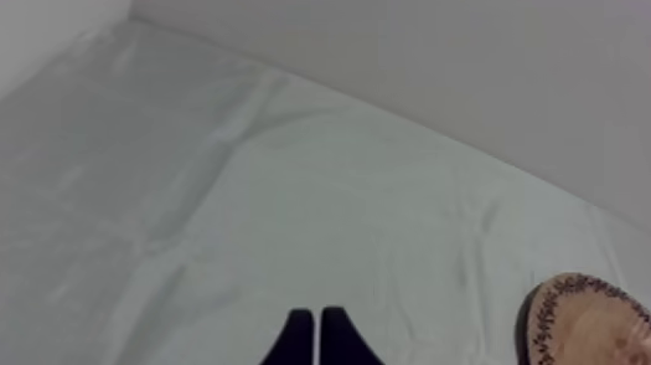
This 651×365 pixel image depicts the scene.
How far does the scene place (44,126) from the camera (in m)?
0.406

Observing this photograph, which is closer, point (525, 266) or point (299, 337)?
point (299, 337)

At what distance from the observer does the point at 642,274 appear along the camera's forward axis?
519mm

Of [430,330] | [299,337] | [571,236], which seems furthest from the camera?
[571,236]

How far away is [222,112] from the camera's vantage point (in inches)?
19.86

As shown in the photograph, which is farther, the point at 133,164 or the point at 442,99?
the point at 442,99

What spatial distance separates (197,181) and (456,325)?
0.824 feet

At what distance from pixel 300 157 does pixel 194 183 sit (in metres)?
0.119

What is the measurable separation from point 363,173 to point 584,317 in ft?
0.888

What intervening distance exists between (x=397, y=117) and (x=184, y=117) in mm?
273

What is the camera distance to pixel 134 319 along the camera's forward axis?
0.956ft

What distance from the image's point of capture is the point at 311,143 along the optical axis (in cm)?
50.6

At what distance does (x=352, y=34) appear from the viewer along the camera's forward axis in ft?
1.905

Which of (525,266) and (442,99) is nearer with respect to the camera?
(525,266)

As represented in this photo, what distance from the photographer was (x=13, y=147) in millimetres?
373

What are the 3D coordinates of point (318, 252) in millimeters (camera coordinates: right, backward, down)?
(-6, -386, 57)

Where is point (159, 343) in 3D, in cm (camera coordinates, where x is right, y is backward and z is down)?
(-10.7, -28.4, 10.3)

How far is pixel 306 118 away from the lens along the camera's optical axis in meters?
0.541

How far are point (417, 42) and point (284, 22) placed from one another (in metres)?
0.168

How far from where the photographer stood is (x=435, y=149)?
0.580m

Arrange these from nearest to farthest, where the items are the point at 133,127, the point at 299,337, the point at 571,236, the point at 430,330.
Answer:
the point at 299,337, the point at 430,330, the point at 133,127, the point at 571,236

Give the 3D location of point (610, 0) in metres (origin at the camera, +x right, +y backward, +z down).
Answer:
(0.344, -0.474, -0.222)

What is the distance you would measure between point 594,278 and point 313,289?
1.055ft
